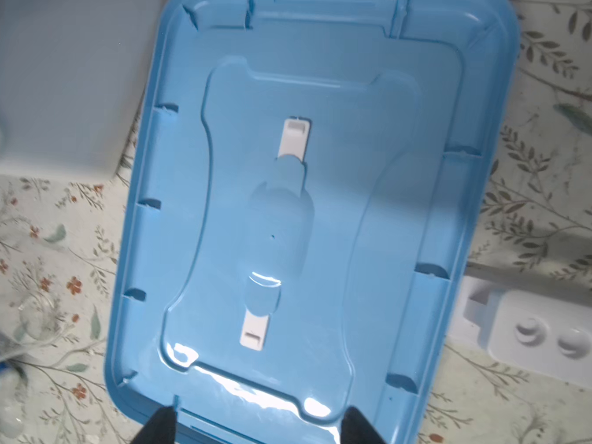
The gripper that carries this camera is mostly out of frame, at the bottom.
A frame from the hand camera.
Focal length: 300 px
How far does the hand have to reach forward to get level with the blue lid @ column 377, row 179? Answer in cm. Answer in JSON.
Answer:
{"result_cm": 14.2}
How far does the hand have to reach forward to get level with the white holed rack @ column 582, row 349? Answer in cm. Answer in JSON.
Answer:
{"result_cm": 4.6}
For alignment with the blue lid, how should the TCP move sideways and vertically in the tool frame? Answer in cm. Answer in JSON. Count right and down as positive.
Answer:
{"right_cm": 8.5, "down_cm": -3.8}
Looking at the image, how far left or right of the fingertips is the white holed rack? Answer in cm. Answer in JSON. Use signs: + is right.
Answer:
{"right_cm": 16.0}
